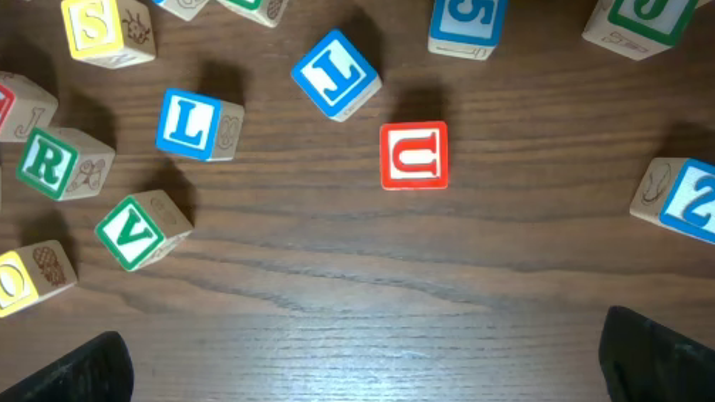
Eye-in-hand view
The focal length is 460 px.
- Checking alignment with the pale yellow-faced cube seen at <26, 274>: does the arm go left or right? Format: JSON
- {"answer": "left"}
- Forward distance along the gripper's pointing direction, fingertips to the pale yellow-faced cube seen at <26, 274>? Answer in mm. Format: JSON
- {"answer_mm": 131}
